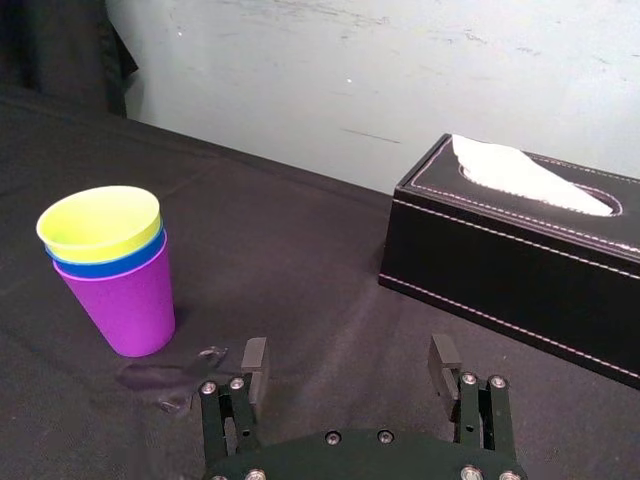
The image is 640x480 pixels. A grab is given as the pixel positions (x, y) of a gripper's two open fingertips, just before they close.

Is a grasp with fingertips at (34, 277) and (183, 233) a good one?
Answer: Yes

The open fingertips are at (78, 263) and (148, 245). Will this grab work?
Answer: No

